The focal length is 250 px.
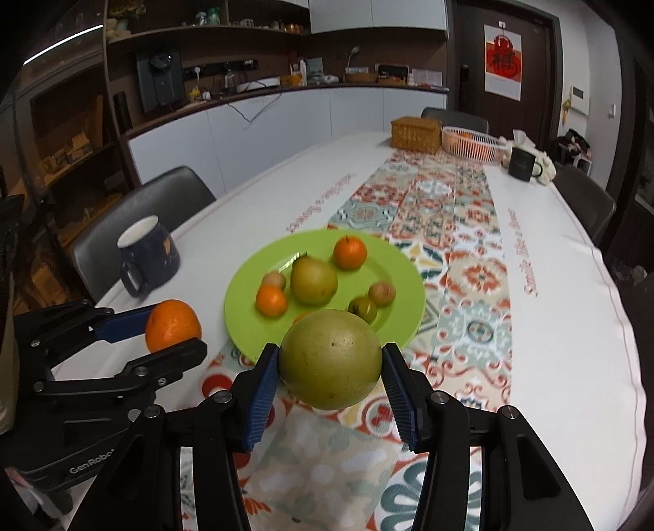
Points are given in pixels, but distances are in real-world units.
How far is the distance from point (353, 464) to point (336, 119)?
2122 mm

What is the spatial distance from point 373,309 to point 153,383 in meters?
0.193

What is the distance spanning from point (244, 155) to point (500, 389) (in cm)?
134.2

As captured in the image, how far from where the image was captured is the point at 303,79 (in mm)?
1340

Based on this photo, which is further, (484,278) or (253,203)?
(253,203)

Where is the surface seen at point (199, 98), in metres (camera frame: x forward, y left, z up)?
(0.976, 0.725, 1.009)

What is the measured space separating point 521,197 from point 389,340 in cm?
57.2

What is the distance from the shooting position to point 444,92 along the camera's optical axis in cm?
128.5

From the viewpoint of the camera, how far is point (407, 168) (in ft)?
1.956

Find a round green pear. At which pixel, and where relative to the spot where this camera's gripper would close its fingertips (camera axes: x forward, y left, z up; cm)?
[331,358], offset (-3.2, 0.1, 0.6)

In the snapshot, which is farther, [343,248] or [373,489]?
[343,248]

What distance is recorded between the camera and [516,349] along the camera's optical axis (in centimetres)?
21.3

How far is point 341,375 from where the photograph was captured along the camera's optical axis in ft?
0.317

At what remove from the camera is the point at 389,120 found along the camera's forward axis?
1.566 meters

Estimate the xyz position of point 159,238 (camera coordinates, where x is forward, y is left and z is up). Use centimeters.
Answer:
(29.6, 24.4, 6.1)

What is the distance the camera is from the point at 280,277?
279mm

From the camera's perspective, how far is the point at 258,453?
0.167m

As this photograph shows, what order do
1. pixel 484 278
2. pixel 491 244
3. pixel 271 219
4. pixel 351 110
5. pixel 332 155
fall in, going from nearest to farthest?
pixel 484 278
pixel 491 244
pixel 271 219
pixel 332 155
pixel 351 110
